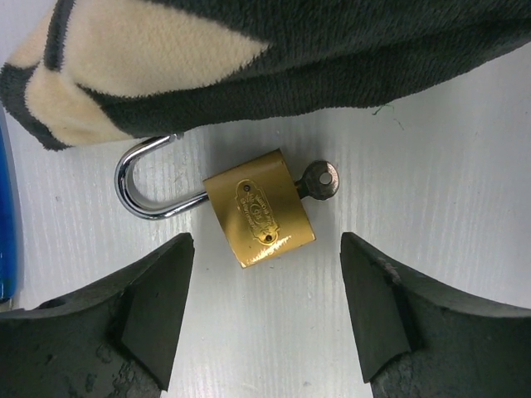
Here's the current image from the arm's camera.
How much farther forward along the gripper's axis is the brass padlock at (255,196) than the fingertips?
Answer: 1.5 cm
